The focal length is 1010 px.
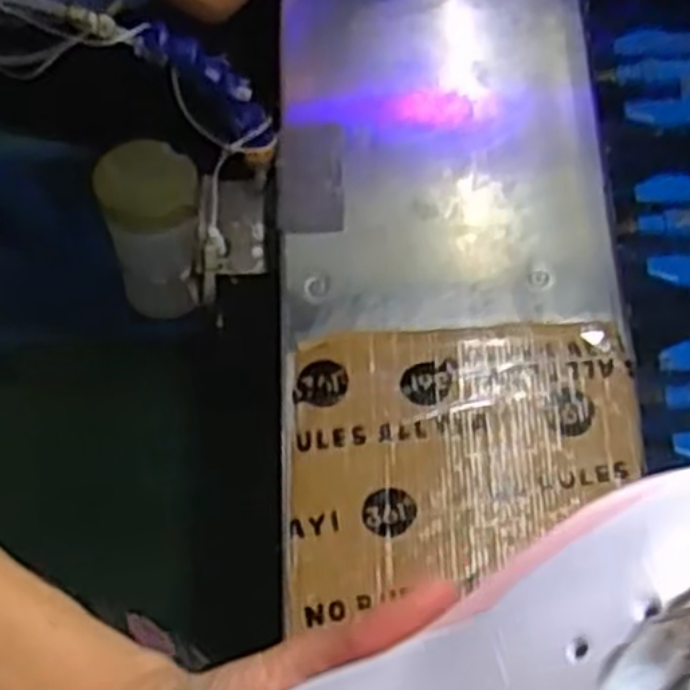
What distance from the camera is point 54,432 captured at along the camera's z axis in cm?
163.8

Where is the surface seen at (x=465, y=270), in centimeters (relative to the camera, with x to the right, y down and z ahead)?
(8.5, -5.0, 70.4)

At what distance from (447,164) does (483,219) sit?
0.181ft

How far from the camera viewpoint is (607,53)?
31.13 inches

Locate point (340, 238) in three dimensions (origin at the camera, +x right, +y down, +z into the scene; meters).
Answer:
(-0.001, -0.072, 0.713)

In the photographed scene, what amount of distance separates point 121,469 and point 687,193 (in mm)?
1144

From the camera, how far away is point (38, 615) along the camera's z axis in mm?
318

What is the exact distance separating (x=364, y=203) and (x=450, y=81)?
0.386 ft

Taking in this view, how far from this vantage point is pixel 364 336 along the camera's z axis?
685 millimetres

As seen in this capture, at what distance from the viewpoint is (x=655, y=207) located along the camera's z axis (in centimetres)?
74.2

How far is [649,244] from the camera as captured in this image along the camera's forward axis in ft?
2.423

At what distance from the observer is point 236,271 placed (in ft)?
2.576

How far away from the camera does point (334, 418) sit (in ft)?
2.177

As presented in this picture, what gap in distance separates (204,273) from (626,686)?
0.635 metres

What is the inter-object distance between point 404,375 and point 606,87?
0.293 meters

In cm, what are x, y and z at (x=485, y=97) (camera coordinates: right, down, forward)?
(10.6, -18.1, 76.3)

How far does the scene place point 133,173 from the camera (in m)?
0.753

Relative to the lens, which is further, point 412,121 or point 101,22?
point 412,121

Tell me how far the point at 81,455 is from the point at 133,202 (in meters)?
0.982

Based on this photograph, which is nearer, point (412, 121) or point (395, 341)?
point (395, 341)
